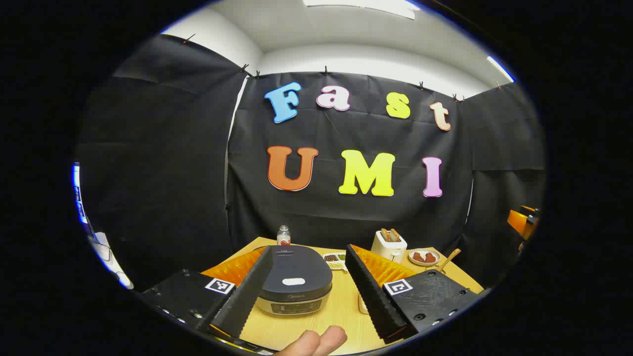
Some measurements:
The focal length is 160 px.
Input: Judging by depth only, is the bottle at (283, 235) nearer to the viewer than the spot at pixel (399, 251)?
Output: no
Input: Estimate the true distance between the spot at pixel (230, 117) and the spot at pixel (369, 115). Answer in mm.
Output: about 900 mm
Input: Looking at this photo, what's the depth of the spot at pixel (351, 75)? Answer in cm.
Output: about 90.2 cm
